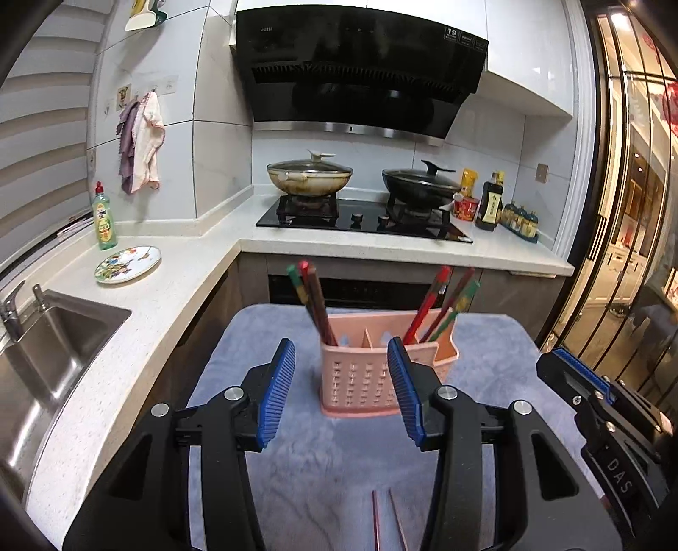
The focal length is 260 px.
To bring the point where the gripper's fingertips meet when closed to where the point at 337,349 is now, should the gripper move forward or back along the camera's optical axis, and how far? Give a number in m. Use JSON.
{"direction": "forward", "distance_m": 0.144}

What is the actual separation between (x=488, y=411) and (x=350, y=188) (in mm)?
1249

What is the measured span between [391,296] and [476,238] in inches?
16.83

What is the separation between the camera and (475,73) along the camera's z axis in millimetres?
640

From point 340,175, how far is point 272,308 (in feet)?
1.72

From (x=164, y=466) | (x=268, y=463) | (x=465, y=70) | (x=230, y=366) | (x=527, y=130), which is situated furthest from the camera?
(x=527, y=130)

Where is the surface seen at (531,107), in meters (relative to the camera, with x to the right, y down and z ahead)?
(0.934, -0.815, 0.806)

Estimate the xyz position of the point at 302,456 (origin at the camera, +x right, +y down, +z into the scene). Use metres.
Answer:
(-0.048, 0.238, 0.279)

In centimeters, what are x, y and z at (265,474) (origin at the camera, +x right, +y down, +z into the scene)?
(-9.4, 25.2, 24.8)

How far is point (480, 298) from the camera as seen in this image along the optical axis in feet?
2.81

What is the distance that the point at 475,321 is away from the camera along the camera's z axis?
551 mm

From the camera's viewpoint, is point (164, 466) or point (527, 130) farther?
point (527, 130)

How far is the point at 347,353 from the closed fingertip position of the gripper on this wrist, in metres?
0.15

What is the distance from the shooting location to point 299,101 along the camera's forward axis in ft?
3.01

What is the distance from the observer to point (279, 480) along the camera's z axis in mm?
243

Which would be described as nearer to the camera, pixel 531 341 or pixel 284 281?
pixel 531 341

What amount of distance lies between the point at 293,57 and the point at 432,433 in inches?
40.25

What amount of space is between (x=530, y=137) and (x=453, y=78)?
2.299 feet

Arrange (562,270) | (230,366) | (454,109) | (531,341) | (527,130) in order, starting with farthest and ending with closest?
(527,130)
(454,109)
(562,270)
(531,341)
(230,366)

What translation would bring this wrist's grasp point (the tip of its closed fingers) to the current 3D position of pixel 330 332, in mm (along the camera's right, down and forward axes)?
(-10, 27, 144)

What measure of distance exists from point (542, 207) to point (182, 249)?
152.0 cm

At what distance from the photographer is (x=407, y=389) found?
0.273 ft

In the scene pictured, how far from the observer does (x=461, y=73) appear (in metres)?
0.66

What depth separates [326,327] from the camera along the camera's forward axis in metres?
0.27

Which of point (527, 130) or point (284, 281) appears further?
point (527, 130)

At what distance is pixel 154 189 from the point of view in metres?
0.64

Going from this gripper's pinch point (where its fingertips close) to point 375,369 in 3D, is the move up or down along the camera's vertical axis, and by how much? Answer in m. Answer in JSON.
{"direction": "down", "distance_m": 0.077}
